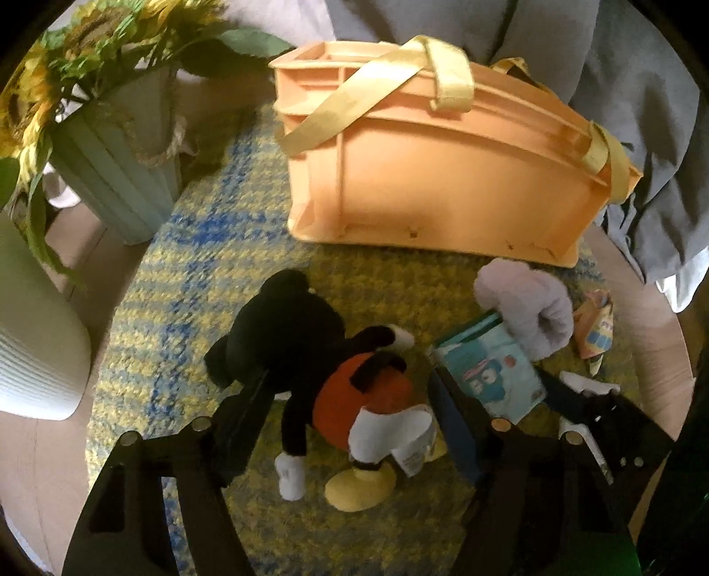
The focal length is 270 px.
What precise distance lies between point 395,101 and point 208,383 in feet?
0.661

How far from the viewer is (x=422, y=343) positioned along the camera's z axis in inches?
7.02

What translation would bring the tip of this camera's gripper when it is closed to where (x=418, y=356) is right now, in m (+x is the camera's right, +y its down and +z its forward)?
(0.044, 0.002, 0.043)

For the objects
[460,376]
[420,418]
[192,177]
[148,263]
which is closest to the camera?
[420,418]

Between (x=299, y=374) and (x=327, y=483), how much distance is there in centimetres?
6.6

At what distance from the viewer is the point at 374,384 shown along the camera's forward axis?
9.9cm

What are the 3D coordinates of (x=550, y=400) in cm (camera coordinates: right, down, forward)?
(12.8, 6.4, 13.2)

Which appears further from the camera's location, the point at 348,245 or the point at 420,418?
the point at 348,245

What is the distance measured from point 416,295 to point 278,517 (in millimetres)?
176

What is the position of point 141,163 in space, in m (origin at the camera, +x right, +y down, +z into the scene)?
(-0.176, -0.116, 0.156)

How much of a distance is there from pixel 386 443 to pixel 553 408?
0.405 feet

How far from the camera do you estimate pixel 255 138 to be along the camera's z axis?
0.281 meters

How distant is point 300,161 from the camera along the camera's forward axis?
181 millimetres

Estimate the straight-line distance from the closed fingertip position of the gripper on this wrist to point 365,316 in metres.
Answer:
0.062

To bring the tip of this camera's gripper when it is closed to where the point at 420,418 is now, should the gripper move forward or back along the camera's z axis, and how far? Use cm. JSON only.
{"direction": "back", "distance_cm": 3.4}

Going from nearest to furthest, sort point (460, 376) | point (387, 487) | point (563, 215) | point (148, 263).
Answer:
point (387, 487) → point (460, 376) → point (563, 215) → point (148, 263)

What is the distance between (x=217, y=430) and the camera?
71 millimetres

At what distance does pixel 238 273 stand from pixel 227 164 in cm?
17.8

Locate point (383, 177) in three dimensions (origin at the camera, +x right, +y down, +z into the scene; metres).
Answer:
(0.022, -0.085, 0.172)

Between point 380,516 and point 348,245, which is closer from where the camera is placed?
point 380,516

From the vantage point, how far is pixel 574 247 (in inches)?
8.22

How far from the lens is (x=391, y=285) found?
201 mm

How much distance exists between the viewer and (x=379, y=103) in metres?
0.118

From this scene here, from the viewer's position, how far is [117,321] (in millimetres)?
168

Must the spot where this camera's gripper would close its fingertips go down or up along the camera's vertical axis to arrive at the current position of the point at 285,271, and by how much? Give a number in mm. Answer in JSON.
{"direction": "up", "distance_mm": 57}

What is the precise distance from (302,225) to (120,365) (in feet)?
0.609

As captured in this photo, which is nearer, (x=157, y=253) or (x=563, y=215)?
(x=563, y=215)
